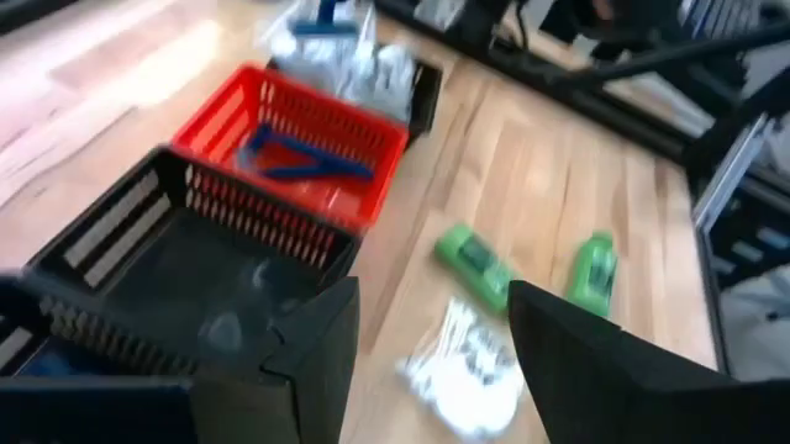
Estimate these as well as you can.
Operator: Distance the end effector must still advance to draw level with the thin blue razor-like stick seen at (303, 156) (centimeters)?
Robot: 26.2 cm
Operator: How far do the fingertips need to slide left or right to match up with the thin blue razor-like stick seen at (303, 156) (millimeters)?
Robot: left 97 mm
